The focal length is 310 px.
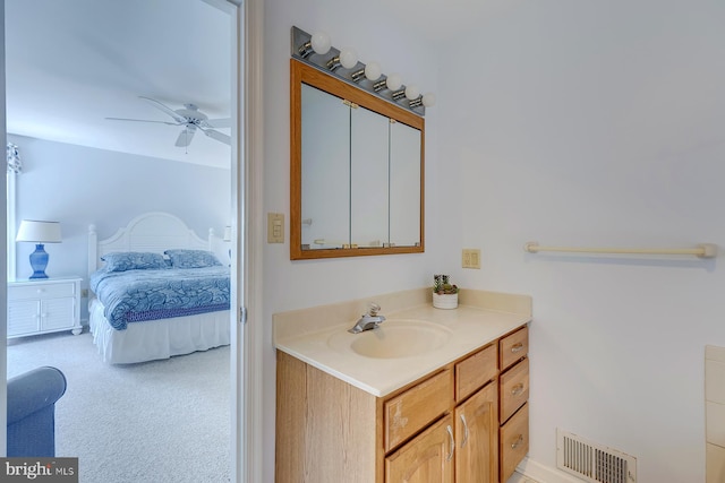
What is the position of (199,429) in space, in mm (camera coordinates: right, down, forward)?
(-1049, 1214, 1977)

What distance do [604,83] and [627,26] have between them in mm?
228

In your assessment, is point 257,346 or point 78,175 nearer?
point 257,346

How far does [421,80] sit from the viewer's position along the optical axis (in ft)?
5.90

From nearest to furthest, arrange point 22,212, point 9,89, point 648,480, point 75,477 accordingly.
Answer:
point 75,477 → point 648,480 → point 9,89 → point 22,212

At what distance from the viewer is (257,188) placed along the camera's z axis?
42.1 inches

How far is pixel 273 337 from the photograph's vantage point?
1.14m

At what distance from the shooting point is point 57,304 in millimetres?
3703

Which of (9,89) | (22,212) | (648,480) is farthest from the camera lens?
(22,212)

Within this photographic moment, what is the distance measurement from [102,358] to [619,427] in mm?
4059

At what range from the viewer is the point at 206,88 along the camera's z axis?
2.56m

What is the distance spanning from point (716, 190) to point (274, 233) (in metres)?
1.66

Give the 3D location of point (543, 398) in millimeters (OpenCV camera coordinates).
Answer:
(909, 792, 1540)

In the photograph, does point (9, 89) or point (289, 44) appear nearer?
point (289, 44)

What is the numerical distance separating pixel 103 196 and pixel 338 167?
183 inches

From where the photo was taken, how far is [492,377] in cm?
128

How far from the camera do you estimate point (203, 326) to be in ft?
10.8

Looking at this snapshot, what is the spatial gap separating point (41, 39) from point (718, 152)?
3.50 m

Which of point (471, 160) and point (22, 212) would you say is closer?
point (471, 160)

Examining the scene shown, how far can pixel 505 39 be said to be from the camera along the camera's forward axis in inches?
65.0

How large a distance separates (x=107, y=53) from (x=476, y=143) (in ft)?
8.03

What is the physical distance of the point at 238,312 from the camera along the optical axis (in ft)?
3.52

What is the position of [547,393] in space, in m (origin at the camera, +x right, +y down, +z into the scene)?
(0.92, 0.76, 1.53)
